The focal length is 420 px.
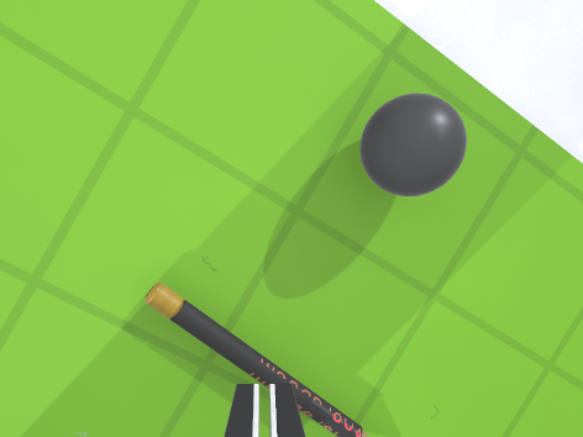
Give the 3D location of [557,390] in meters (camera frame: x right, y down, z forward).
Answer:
(0.103, 0.067, 0.165)

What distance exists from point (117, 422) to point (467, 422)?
0.126 m

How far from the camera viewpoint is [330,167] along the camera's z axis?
0.137m

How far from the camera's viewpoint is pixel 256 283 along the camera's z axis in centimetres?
13.4

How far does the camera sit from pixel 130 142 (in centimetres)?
12.2

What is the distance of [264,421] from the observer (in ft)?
0.452

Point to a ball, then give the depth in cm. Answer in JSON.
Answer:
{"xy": [413, 145], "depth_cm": 11.3}

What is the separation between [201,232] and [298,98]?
51 millimetres

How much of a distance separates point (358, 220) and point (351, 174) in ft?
0.050

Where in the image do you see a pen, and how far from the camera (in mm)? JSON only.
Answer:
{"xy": [257, 366], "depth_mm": 128}

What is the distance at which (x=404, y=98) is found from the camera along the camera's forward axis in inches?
4.72

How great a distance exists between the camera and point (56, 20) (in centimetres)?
11.6

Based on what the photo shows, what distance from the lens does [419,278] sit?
14.8cm

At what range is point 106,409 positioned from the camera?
125 mm

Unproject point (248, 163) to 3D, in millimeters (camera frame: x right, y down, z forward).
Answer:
(-13, -17, 131)
